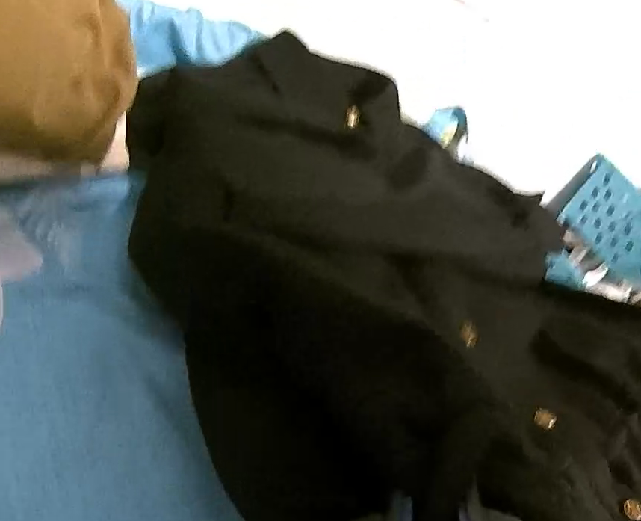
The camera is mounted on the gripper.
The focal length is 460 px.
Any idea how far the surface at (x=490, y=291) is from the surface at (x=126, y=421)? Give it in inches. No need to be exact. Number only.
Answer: 12
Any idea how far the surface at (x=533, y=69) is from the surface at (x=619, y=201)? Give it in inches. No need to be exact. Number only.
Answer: 15
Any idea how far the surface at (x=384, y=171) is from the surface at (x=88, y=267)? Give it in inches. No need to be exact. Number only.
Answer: 9
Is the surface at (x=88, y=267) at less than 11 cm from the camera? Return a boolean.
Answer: false
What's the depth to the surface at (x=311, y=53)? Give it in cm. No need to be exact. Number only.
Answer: 42
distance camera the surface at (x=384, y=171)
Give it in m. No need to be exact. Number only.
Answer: 0.35
